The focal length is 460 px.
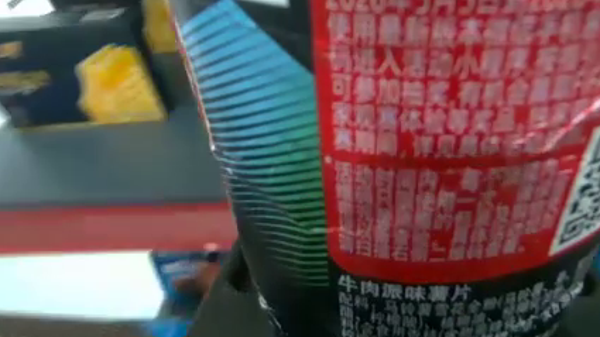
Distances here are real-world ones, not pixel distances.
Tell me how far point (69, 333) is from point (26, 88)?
219 mm

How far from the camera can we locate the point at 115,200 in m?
0.379

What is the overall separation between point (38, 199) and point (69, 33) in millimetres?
132

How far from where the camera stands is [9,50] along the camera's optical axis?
1.340 ft

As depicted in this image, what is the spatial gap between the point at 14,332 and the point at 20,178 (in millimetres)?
129

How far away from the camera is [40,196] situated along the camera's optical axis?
1.282 feet

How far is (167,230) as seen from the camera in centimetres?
37.9

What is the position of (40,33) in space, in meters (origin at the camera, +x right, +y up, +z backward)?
(-0.201, 0.106, -0.396)

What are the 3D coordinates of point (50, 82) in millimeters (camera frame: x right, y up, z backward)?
(-207, 72, -424)

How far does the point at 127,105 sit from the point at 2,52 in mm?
100

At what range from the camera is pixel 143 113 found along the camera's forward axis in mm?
435

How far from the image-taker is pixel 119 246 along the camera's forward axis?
0.390 metres

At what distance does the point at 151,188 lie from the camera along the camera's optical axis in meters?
0.382

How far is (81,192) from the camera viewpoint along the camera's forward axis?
1.274ft

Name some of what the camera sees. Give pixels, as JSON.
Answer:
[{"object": "tall chips can", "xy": [469, 130]}]
